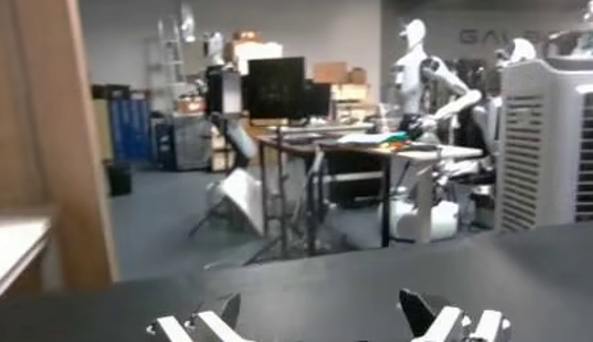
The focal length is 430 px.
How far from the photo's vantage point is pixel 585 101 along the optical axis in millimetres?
1262

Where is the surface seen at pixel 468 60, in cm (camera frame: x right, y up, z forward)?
(274.0, 175.2, 694.0)

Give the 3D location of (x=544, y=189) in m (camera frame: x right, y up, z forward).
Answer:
(0.794, -0.059, 1.360)

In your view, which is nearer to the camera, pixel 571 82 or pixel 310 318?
pixel 310 318

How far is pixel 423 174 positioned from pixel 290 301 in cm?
142.4

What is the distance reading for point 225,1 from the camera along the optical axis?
7392mm

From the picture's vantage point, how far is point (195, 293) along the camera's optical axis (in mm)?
569

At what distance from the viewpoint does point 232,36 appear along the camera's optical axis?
741.9cm

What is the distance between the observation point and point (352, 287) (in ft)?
1.876

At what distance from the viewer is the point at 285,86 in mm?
2296

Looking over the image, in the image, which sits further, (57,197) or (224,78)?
(224,78)

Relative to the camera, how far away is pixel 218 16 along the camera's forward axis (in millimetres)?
7402

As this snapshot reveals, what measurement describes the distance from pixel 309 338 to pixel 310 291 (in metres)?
0.112

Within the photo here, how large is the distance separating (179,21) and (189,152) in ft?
8.191

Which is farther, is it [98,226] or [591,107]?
[591,107]

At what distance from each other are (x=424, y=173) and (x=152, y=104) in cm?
656.1

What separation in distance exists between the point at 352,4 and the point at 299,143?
18.610 ft

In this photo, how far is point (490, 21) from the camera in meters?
6.825

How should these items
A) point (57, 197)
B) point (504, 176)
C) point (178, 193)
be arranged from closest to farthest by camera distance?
point (57, 197), point (504, 176), point (178, 193)

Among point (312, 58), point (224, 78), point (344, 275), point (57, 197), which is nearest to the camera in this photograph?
point (344, 275)

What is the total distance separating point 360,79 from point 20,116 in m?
6.333

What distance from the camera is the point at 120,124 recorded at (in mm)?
7285

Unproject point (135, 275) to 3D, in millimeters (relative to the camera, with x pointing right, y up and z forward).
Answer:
(-999, -645, 2660)
